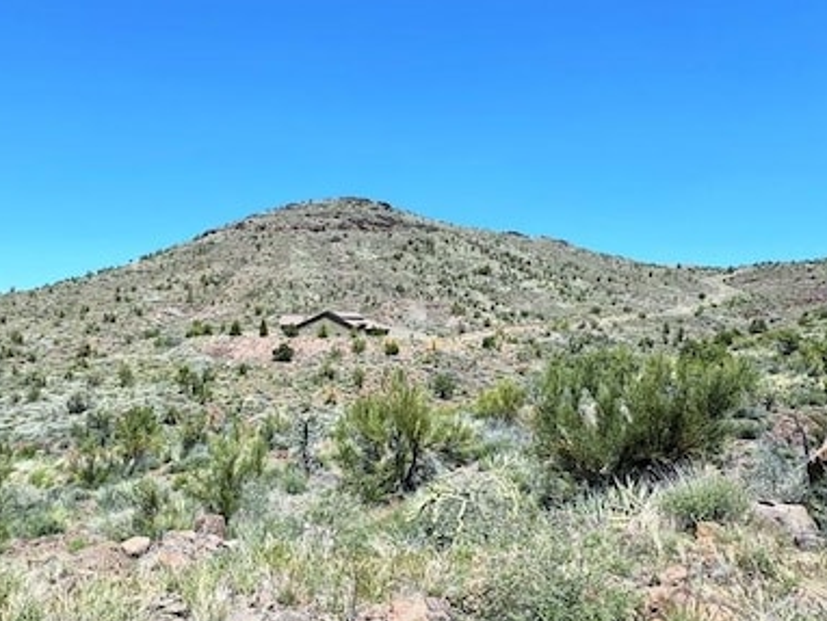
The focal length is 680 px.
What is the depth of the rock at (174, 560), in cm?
611.5
